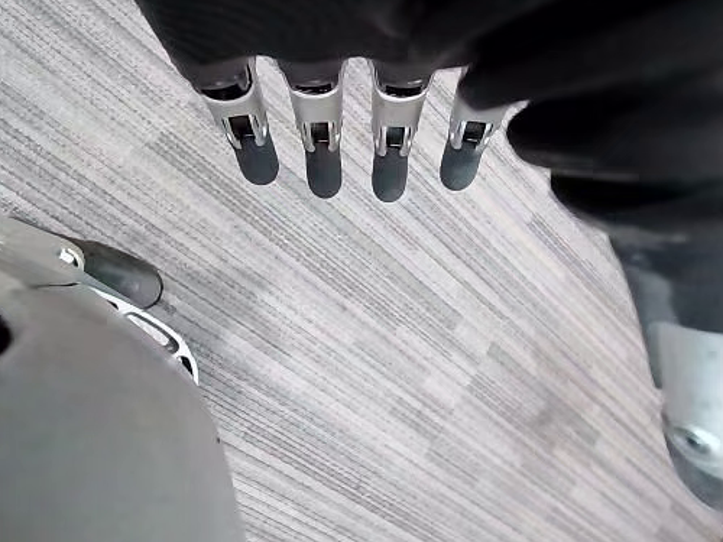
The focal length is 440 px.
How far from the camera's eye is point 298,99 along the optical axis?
13.6 centimetres

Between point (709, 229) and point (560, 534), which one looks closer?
point (709, 229)

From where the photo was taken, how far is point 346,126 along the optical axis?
64.0 cm

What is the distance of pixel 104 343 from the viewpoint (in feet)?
0.582

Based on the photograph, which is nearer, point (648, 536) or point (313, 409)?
point (313, 409)

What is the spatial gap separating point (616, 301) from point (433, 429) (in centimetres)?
46.8

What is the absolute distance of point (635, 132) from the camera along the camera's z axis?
61mm

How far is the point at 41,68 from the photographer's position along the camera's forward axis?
0.502 m

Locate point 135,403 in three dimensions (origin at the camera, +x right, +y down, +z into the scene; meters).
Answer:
(-0.078, 0.046, 0.153)

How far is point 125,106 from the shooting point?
1.744ft

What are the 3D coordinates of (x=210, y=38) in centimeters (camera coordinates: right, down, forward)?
(-2.7, -4.2, 8.3)

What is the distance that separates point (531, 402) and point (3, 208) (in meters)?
0.809

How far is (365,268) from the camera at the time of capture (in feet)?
2.138

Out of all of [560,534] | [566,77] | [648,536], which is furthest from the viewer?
[648,536]

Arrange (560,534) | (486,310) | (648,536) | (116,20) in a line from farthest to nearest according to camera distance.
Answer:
(648,536)
(560,534)
(486,310)
(116,20)

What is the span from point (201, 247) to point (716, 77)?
0.568 metres

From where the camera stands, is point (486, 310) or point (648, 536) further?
point (648, 536)

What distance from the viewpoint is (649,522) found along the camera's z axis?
35.95 inches

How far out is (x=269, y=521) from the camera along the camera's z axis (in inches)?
23.42

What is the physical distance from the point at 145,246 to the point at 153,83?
0.629 ft

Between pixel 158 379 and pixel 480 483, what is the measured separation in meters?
0.702

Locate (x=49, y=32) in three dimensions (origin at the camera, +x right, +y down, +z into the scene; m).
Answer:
(-0.338, -0.258, 0.505)

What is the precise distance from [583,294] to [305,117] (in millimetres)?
818
